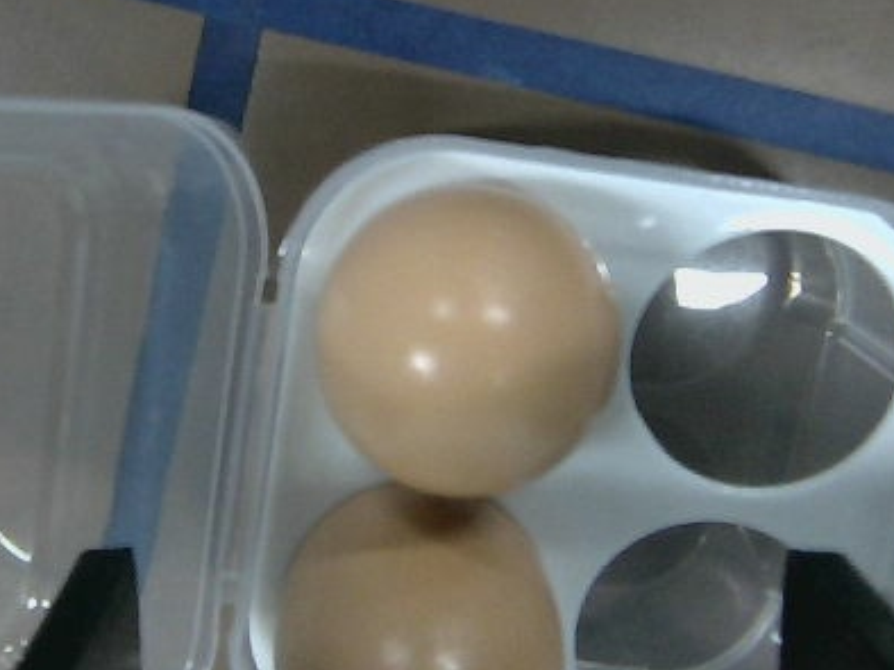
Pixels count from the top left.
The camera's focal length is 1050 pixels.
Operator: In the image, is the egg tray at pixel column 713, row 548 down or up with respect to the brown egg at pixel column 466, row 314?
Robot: down
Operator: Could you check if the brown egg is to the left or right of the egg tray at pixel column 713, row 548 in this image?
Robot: left
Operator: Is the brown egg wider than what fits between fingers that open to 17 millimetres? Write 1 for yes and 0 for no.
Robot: 1
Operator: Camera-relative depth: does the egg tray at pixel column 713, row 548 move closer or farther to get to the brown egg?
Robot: closer
